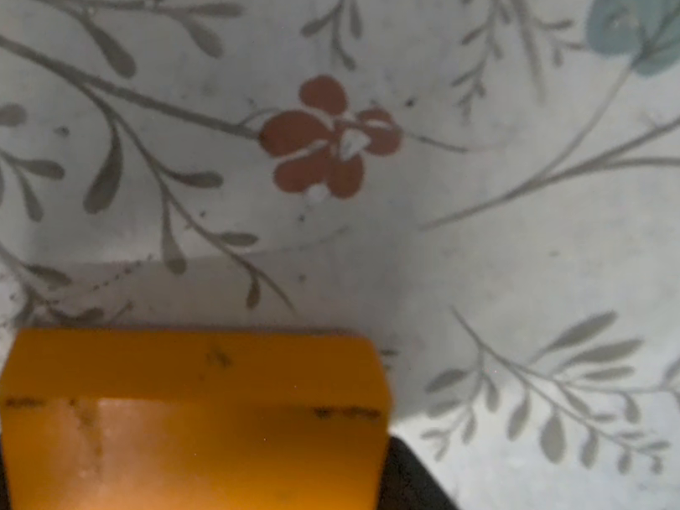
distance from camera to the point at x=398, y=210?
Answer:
Its depth is about 9 cm.
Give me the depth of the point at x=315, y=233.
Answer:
That's 9 cm.
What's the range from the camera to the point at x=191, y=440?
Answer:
About 9 cm.
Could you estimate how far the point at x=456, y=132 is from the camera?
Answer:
Estimated at 9 cm.
